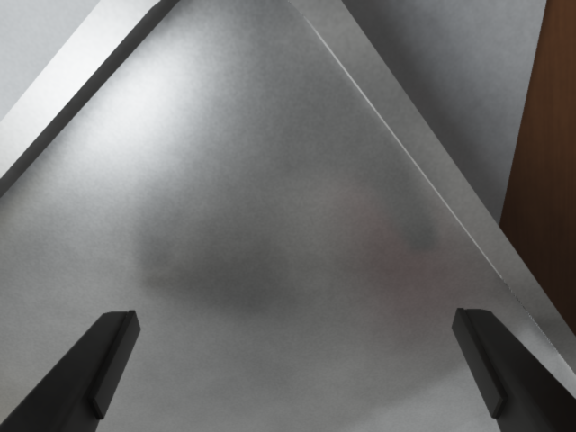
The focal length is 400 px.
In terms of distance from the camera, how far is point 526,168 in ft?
0.343

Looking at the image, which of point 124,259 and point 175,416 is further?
point 175,416

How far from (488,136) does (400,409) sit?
104 millimetres

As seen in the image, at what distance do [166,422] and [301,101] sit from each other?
126mm

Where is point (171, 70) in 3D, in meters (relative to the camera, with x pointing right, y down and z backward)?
(-0.025, -0.031, -0.085)

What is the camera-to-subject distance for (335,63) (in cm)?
8.5

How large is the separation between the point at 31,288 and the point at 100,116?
58 mm

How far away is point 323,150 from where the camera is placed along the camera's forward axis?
0.095 meters

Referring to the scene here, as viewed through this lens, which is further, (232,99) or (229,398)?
(229,398)

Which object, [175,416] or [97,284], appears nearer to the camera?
[97,284]

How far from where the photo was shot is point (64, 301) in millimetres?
115

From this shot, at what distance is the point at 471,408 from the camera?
5.86 inches

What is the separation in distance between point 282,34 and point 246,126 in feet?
0.069

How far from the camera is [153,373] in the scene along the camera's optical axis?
0.133 meters

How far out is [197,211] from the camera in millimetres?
102

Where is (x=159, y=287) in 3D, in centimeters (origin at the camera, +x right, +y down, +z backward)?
(-3.7, 2.1, -11.4)

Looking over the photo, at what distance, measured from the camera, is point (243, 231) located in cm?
10.6
